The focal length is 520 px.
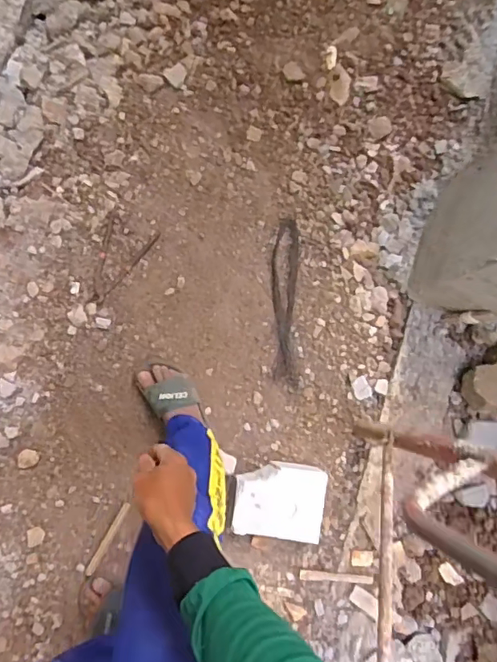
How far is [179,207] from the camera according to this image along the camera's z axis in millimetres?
1274

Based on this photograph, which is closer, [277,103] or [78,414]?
[78,414]

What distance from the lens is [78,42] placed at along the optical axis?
1.263m

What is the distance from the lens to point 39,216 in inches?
48.10

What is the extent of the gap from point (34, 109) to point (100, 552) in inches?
40.98

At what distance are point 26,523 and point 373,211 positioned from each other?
112.4 cm

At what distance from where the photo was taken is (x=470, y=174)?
115.8cm

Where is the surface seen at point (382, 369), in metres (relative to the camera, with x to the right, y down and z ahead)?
(0.338, 0.098, 1.302)

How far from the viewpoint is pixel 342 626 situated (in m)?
1.221

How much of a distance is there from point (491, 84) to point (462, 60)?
0.325ft

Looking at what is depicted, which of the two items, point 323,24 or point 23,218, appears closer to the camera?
point 23,218

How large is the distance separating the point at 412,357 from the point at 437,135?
0.591m

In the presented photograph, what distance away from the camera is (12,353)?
119.3 centimetres

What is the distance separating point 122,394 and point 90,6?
953mm

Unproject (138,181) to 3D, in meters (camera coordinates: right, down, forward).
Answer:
(-0.269, -0.365, 1.264)

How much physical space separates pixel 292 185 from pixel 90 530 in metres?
0.964

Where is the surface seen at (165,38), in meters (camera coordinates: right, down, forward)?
(-0.208, -0.733, 1.298)

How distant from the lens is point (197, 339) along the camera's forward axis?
48.77 inches

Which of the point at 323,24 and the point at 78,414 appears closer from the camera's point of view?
the point at 78,414

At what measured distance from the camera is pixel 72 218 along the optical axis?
1237 millimetres

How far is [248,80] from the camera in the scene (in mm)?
1321
